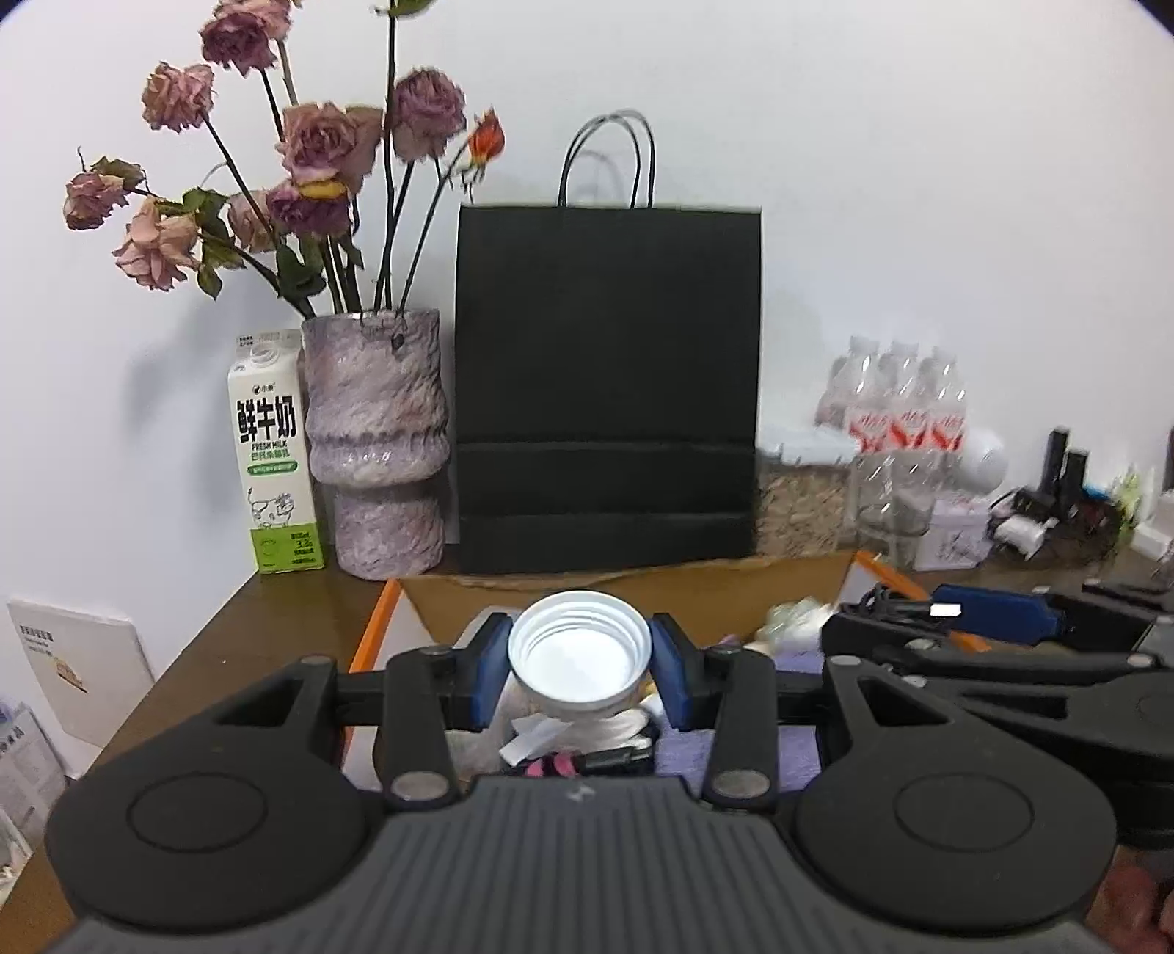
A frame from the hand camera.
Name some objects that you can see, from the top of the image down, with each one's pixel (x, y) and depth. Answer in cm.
1. dried rose: [428, 108], 29.7 cm
2. dried rose: [325, 141], 27.4 cm
3. dried rose: [299, 214], 30.0 cm
4. dried rose: [253, 233], 38.8 cm
5. dried rose: [152, 252], 27.4 cm
6. black paper bag: [607, 359], 43.5 cm
7. clear plastic bottle: [946, 391], 53.1 cm
8. clear plastic bottle: [906, 397], 53.3 cm
9. milk carton: [266, 399], 43.8 cm
10. clear plastic bottle: [853, 402], 52.1 cm
11. stone vase: [376, 422], 42.1 cm
12. small white box: [957, 536], 47.5 cm

